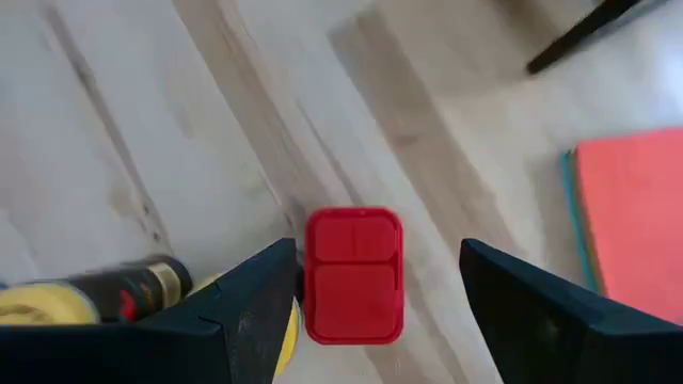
What's the z-distance of the spot at pixel <210, 106> from the camera? Answer: 25.3 cm
the spot at pixel <348, 265> vs the spot at pixel <566, 125>, which is further away Answer: The spot at pixel <566, 125>
What's the depth of the spot at pixel <102, 111> in this frame? Answer: 25.3 cm
Which is the more faraway one, the spot at pixel <564, 364> or the spot at pixel <666, 210>? Answer: The spot at pixel <666, 210>
How far is the spot at pixel <210, 106> away from the spot at pixel <348, 265>? Answer: 16.7 cm
What depth would a depth sensor at the camera report for the spot at pixel <580, 44>? Answer: 20.6 cm
How far would I have to move to get from the spot at pixel <102, 111> to the spot at pixel <564, 364> in a straight line? Answer: 30.6 cm
